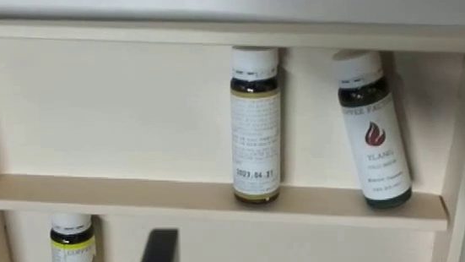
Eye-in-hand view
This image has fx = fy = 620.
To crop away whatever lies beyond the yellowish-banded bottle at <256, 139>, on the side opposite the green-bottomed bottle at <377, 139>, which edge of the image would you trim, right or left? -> Left
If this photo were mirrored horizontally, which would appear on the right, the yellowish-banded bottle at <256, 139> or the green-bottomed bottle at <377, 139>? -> The yellowish-banded bottle
